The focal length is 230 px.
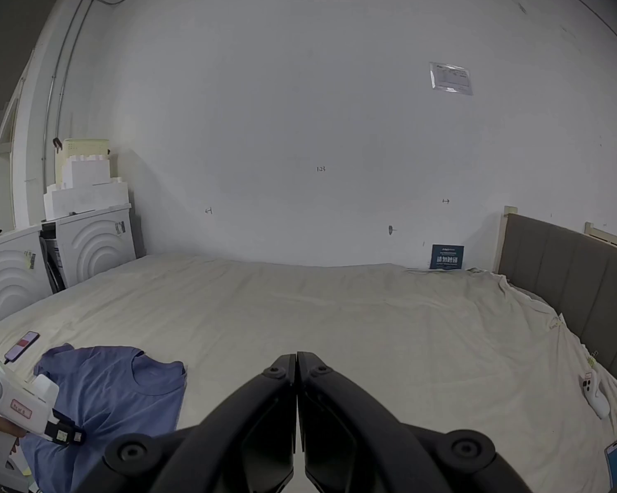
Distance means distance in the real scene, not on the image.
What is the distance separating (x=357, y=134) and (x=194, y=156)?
0.901 m

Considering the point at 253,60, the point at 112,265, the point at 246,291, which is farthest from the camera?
the point at 112,265

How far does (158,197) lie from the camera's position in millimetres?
1302

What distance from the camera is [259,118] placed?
3.495ft

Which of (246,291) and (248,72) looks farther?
(248,72)

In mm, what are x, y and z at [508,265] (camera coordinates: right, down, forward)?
(894, 78, 799)

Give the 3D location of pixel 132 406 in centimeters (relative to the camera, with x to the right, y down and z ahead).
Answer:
(-33.5, 30.5, 29.3)

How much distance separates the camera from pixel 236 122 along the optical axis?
1.091 m

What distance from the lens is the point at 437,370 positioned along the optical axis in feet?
1.345

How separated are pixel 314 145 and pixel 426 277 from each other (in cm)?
78.4

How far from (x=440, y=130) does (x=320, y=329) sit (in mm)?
1023

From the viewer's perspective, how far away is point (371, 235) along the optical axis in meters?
1.105

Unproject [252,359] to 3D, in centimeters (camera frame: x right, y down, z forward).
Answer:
(-12.4, 25.3, 47.3)

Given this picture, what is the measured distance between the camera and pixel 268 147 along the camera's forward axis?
1.096 m

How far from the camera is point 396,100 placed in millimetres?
922

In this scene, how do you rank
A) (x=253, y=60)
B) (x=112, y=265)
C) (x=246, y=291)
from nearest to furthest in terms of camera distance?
(x=246, y=291) → (x=253, y=60) → (x=112, y=265)

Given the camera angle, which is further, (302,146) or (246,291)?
(302,146)

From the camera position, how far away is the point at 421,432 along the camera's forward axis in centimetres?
5.2

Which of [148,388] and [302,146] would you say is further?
[302,146]

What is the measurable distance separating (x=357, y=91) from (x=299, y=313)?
100.5 centimetres

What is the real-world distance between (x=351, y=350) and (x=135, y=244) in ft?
5.525

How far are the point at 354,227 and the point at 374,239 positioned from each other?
0.112 metres

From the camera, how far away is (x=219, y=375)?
1.370 feet
